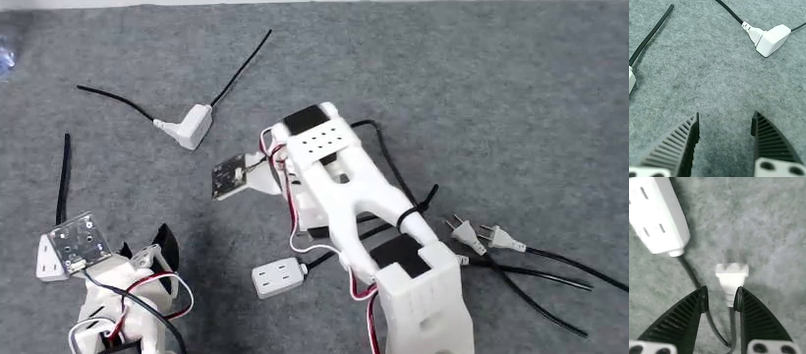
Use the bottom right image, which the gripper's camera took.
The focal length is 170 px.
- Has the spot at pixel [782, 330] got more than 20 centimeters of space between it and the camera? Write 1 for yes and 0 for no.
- 0
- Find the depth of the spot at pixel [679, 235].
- Roughly 11.3 centimeters.
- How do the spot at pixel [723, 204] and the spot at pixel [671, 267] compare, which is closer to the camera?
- The spot at pixel [723, 204].
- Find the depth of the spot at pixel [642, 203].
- Roughly 9.9 centimeters.
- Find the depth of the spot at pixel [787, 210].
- Roughly 10.9 centimeters.
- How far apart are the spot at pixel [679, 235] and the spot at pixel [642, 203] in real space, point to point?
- Roughly 2.9 centimeters.
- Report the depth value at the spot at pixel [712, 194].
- Roughly 11.2 centimeters.
